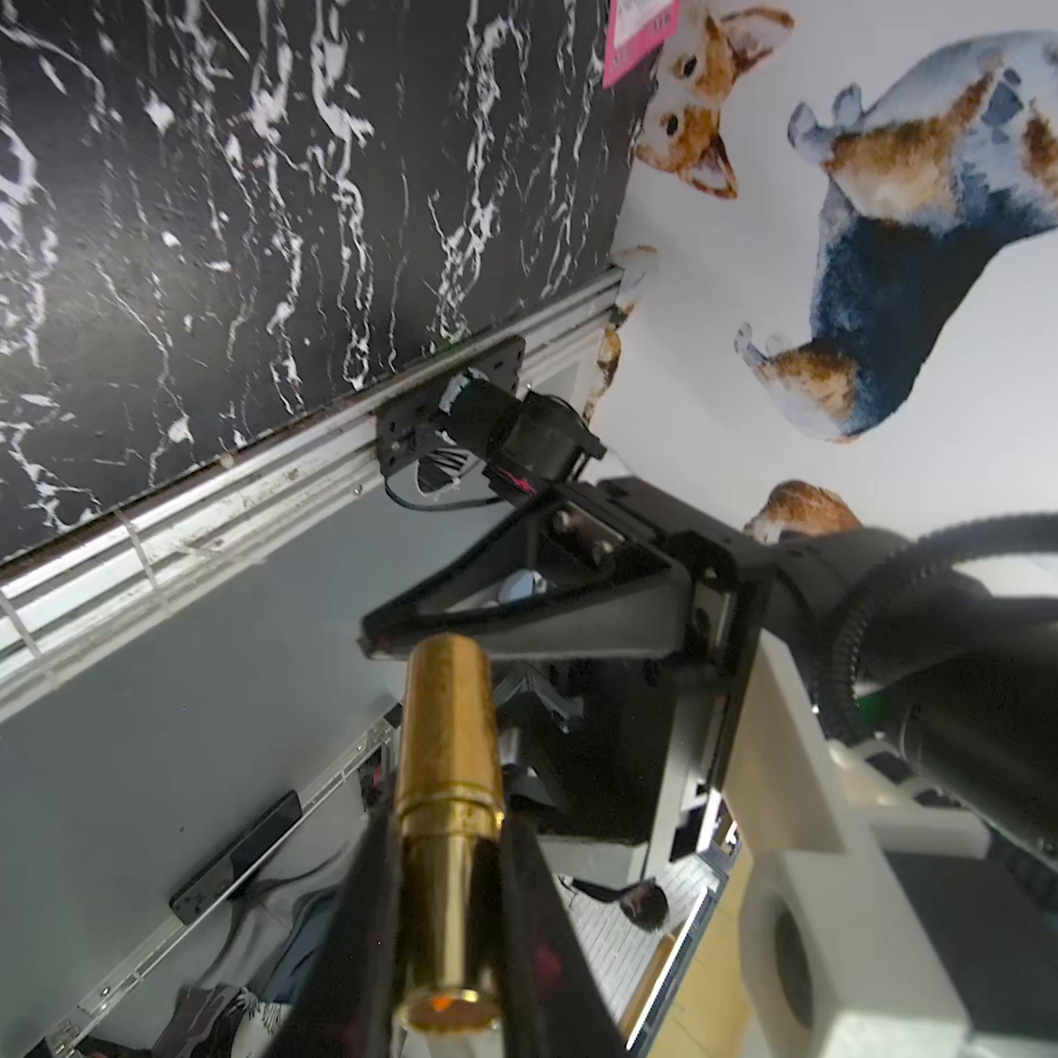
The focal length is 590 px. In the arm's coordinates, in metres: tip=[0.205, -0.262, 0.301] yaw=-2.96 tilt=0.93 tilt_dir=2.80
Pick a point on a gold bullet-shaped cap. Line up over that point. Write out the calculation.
Gold bullet-shaped cap: pixel (441, 872)
Spot straight below the gripper: (399, 788)
Error right in the picture ≈ -0.006 m (as if seen from straight overhead; perspective puts the point's pixel right of the landing spot)
Error up in the picture ≈ 0.008 m (as if seen from straight overhead; perspective puts the point's pixel below the landing spot)
Picture right, in the arm's axes = (cos(yaw), sin(yaw)) = (cos(-2.96), sin(-2.96)) = (-0.984, -0.181)
Picture up, in the arm's axes = (-sin(yaw), cos(yaw)) = (0.181, -0.984)
Move = error right × picture right + error up × picture up = -0.006 × (-0.984, -0.181) + 0.008 × (0.181, -0.984) = (0.007, -0.007) m
New position = tip + move = (0.205, -0.262) + (0.007, -0.007) = (0.212, -0.269) m
Distance to move = √(0.007² + (-0.007)²) = 0.010 m
Lined up to begin with (within 0.02 m)? 0.010 < 0.02, so yes
